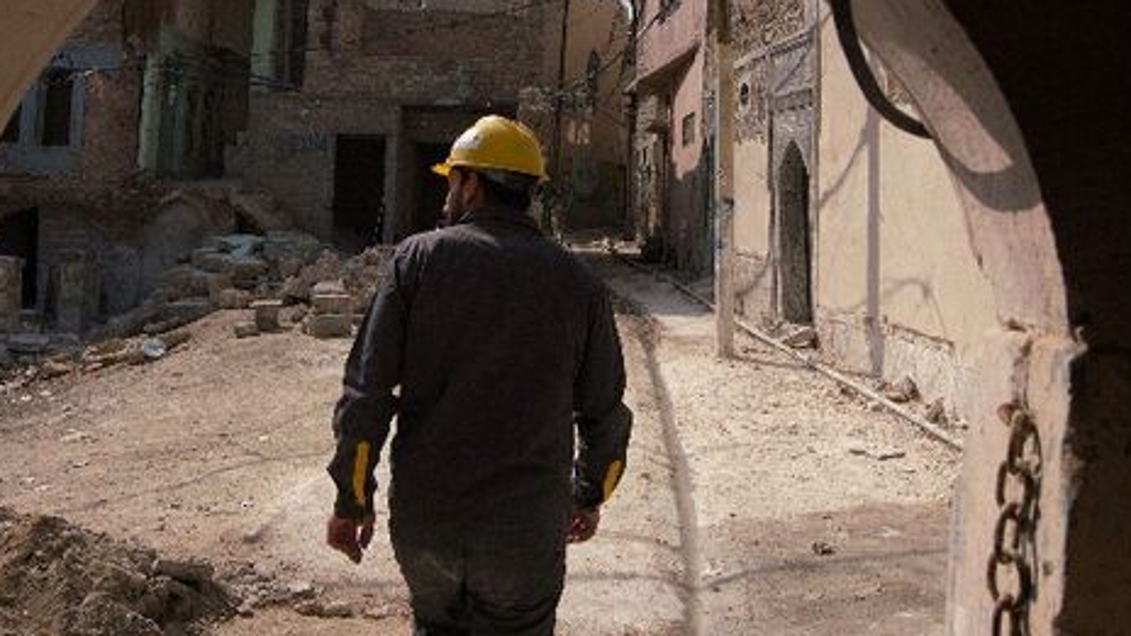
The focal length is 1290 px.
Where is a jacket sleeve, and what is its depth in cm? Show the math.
Pixel: (371, 393)
Edges: (347, 517), (403, 249)
Apparent span = sqrt((403 - 347)^2 + (517 - 249)^2) = 274 px
Physical span ≈ 56.7 cm
Distance from the camera = focal length * physical span / apparent span = 1290 * 56.7 / 274 = 266.9 cm
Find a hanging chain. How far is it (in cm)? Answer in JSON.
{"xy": [1015, 556], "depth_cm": 202.5}
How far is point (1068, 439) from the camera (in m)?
1.963
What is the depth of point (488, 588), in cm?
259.8
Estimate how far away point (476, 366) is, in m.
2.620
